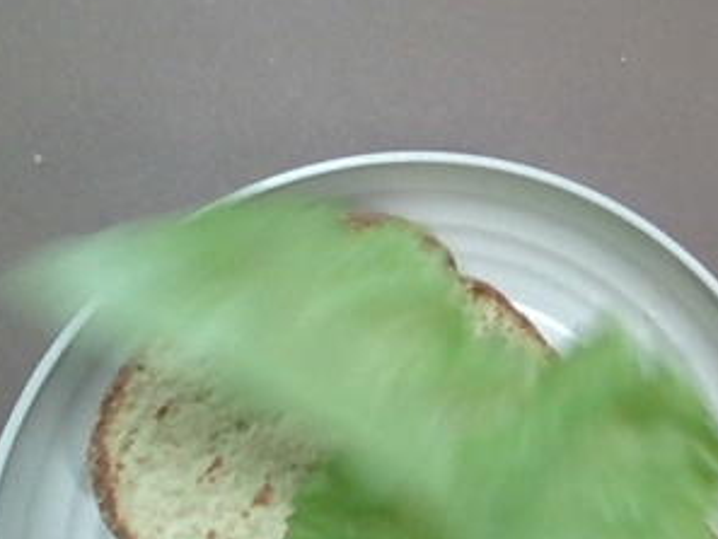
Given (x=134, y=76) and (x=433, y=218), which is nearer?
(x=433, y=218)

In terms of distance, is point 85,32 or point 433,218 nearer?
point 433,218

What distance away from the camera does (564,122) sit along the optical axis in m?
0.273

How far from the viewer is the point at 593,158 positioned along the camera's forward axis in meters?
0.271

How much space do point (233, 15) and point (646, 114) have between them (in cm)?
12.5

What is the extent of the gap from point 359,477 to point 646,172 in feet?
0.429

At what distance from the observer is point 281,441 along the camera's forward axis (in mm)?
228

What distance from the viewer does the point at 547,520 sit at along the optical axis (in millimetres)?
183

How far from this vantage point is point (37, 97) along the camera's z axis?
0.901 feet

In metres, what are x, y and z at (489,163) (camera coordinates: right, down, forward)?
(0.034, -0.028, 0.244)

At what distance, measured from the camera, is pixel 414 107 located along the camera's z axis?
0.274 meters

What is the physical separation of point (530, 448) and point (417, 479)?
0.024 m

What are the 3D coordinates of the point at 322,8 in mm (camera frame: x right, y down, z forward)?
(-10, -77, 281)

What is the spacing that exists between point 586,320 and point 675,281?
26 millimetres

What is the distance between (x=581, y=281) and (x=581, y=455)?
0.064 m

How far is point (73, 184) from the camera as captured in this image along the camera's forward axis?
268 mm

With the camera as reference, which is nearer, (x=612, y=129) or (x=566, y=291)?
(x=566, y=291)

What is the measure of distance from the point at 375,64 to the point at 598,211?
81 millimetres

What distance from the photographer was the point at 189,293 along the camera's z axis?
22.8cm

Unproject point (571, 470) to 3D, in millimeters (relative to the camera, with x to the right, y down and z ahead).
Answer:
(44, 42, 191)

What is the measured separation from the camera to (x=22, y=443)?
22.8 cm
